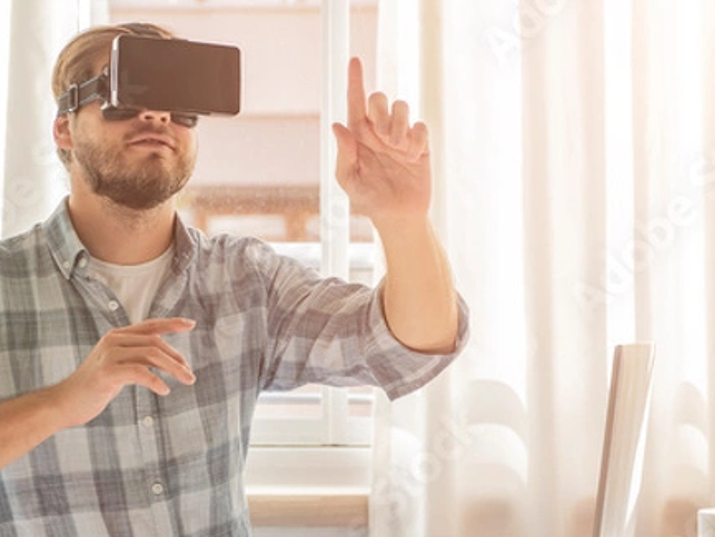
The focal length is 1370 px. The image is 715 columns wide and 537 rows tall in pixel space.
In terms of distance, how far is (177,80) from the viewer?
1.26 metres

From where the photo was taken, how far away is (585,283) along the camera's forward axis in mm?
2080

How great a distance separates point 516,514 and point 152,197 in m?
0.83

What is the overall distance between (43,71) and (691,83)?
3.26 feet

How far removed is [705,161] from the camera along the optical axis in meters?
2.07

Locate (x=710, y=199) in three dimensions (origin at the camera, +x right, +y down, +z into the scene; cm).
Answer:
(52, -10, 206)

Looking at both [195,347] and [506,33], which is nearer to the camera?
[195,347]

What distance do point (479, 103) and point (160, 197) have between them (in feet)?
2.36

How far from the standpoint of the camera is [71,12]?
7.11ft

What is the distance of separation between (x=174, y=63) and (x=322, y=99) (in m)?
1.00

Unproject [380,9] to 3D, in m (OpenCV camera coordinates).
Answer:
(0.04, -0.40, 2.10)

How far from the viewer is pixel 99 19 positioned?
7.36ft

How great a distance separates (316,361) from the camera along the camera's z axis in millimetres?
1575

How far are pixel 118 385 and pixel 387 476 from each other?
0.90m

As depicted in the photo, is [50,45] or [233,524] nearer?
[233,524]

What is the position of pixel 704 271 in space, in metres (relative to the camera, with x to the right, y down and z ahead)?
(0.51, 0.00, 2.06)

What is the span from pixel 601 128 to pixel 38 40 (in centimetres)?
87

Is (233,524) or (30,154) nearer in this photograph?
(233,524)

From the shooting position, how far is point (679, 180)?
6.80 ft

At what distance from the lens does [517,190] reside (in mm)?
2118

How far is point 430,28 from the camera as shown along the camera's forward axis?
2087mm
